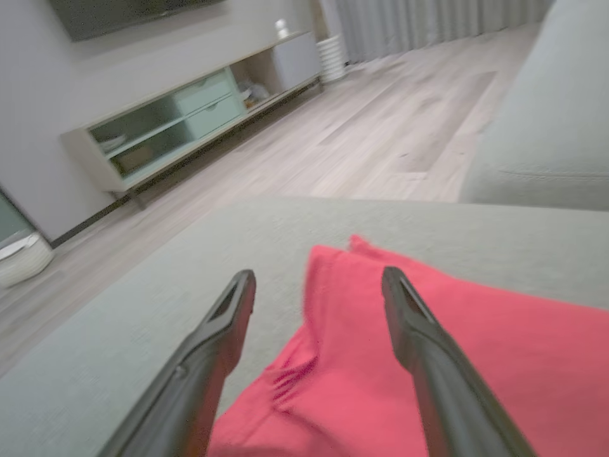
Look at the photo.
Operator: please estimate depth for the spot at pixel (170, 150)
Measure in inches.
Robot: 80.7 inches.
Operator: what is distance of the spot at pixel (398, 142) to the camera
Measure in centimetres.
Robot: About 141.4 centimetres.
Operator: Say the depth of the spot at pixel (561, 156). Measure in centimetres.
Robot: Somewhere near 35.0 centimetres.
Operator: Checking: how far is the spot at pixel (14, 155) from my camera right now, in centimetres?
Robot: It's 166.5 centimetres away.
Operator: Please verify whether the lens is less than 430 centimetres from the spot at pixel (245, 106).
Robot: yep
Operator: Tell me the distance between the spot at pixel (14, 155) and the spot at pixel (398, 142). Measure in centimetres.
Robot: Roughly 195.7 centimetres.
